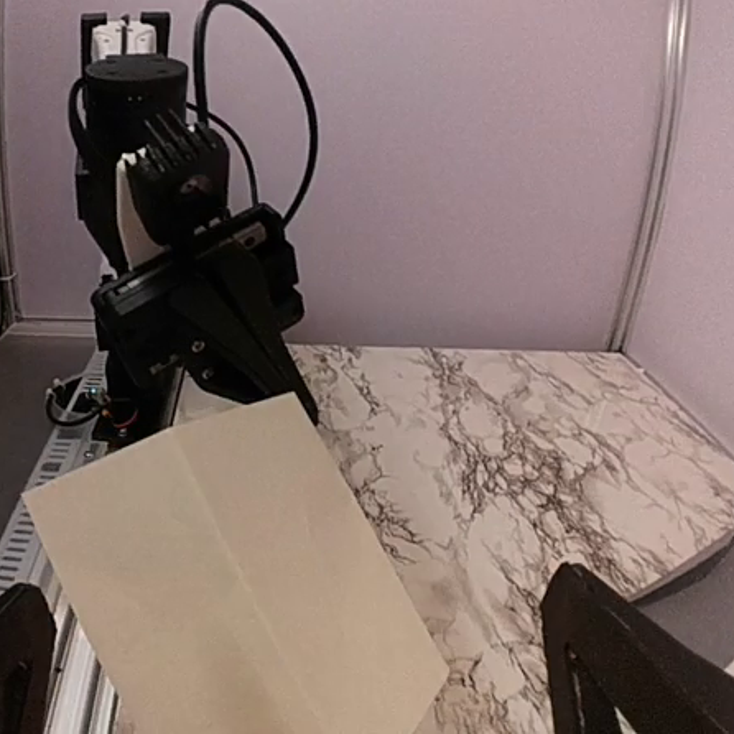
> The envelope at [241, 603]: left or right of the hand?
left
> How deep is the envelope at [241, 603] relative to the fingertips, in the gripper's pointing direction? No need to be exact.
4 centimeters
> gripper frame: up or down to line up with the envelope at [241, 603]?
down
